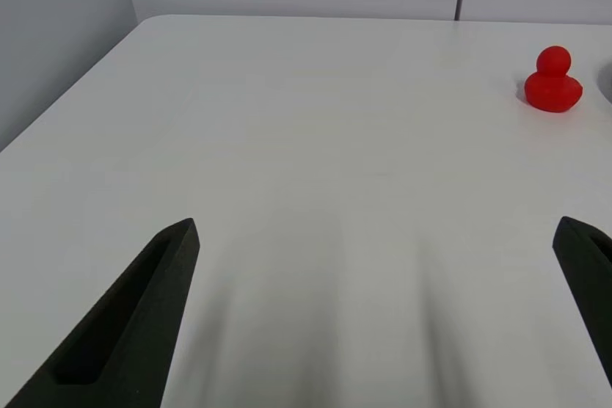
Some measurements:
**Judging by the image, how wide do you think the duck is? Report lengths in millimeters.**
I'd estimate 42 mm.

**How far back from the lens is the duck? Report lengths in millimeters.**
It's about 382 mm away.

